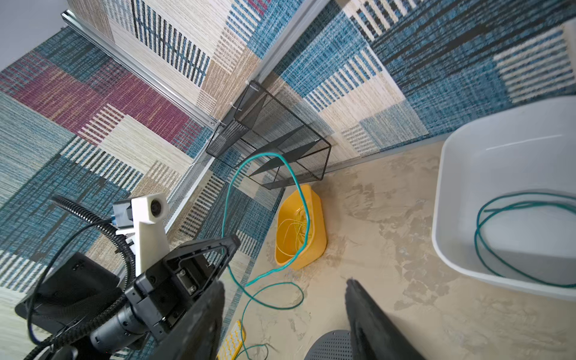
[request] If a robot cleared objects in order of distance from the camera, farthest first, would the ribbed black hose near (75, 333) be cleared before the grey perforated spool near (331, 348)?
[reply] No.
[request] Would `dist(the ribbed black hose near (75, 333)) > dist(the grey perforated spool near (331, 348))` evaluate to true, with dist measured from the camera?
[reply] No.
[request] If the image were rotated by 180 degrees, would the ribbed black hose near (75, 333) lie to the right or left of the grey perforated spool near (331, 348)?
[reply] Right.
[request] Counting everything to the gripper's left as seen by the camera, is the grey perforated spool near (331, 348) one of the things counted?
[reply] No.
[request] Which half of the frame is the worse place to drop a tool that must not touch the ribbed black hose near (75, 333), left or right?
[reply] Left.
